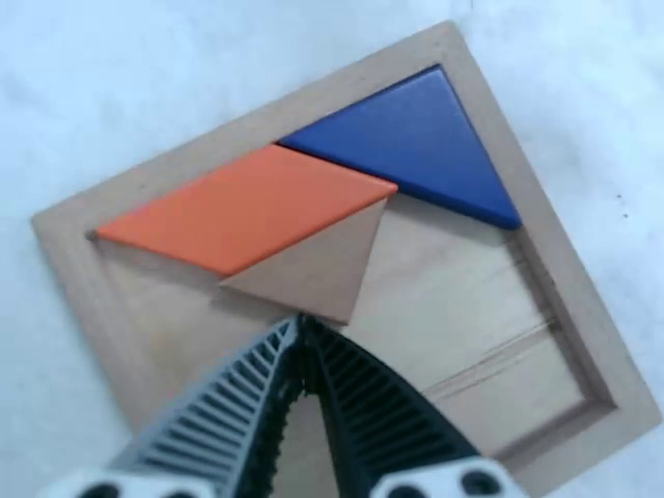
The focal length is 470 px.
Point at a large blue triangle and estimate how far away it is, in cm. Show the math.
Pixel: (409, 135)
Opposite edges: (399, 186), (443, 73)
Apparent size = √((443 − 399)² + (186 − 73)²) = 121 px
Real size ≈ 3.3 cm
Depth = focal length × real size ÷ apparent size = 470 × 3.3 ÷ 121 = 12.8 cm
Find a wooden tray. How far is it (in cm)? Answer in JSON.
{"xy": [490, 316], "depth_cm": 12.7}
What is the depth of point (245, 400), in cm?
9.4
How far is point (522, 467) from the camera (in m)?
0.123
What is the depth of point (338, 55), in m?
0.132
